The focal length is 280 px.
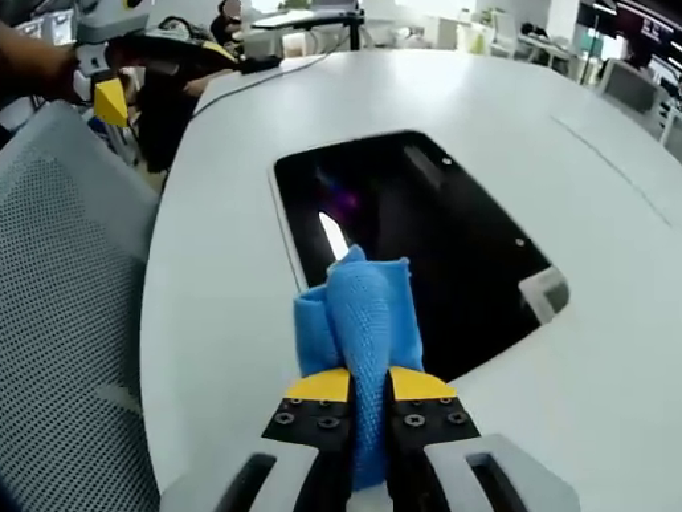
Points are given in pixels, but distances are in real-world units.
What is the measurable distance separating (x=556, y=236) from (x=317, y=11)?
98.7 centimetres

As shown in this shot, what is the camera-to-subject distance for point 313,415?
0.07 m

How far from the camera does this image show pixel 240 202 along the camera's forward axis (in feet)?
0.73

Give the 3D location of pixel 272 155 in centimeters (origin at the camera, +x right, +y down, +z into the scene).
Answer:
(-7.0, -10.0, 26.3)

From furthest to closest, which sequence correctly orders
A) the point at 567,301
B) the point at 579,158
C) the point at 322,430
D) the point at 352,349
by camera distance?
the point at 579,158 > the point at 567,301 > the point at 352,349 > the point at 322,430

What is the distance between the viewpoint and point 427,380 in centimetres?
9.1

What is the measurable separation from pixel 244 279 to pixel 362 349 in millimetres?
100

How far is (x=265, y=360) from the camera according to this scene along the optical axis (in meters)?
0.14

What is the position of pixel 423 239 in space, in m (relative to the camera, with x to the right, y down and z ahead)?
(0.054, -0.011, 0.180)

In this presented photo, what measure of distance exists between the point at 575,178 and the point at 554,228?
0.387ft

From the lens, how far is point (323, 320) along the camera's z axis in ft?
0.41

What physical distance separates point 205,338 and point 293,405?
96 millimetres

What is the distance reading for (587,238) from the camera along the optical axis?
6.85 inches

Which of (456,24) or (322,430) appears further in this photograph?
(456,24)

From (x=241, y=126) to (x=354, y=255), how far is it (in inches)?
10.81

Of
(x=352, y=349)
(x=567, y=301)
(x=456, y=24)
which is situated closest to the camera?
(x=352, y=349)

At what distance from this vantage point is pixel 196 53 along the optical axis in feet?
0.68

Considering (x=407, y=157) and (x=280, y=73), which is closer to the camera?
(x=407, y=157)

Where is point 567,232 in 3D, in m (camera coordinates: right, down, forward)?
(0.190, -0.018, 0.179)

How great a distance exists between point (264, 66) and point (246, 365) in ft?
2.02

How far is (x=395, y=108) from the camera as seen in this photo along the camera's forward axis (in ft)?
1.06

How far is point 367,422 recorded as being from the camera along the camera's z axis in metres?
0.09
